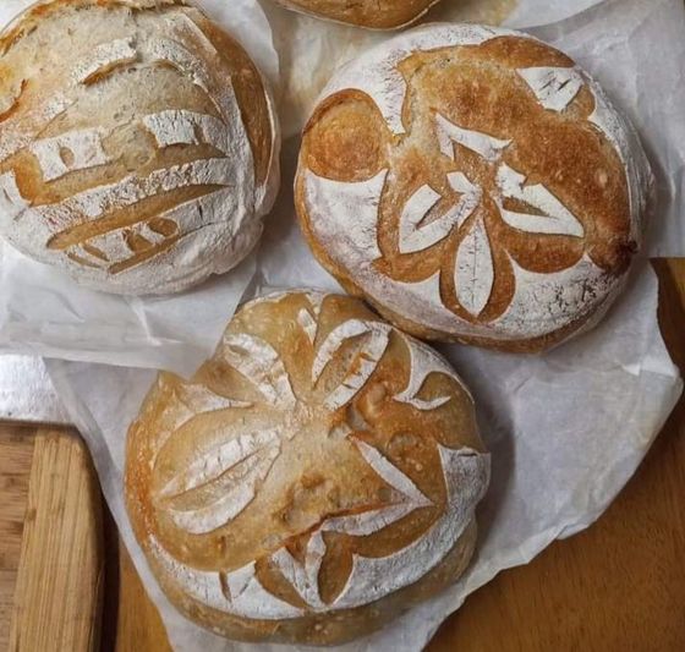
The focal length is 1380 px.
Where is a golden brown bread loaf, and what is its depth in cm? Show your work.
Pixel: (307, 475)
Edges: (151, 560), (466, 389)
Apparent size = sqrt((466 - 151)^2 + (560 - 389)^2) = 358 px
True size ≈ 20.4 cm
Depth = focal length * true size / apparent size = 1380 * 20.4 / 358 = 78.6 cm
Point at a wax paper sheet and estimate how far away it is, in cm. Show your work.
Pixel: (521, 423)
Edges: (105, 492), (668, 414)
Apparent size = sqrt((668 - 105)^2 + (492 - 414)^2) = 568 px
True size ≈ 35.0 cm
Depth = focal length * true size / apparent size = 1380 * 35.0 / 568 = 85.0 cm
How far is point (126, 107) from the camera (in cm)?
75.3
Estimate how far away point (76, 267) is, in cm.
78.7
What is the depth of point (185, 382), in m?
0.807
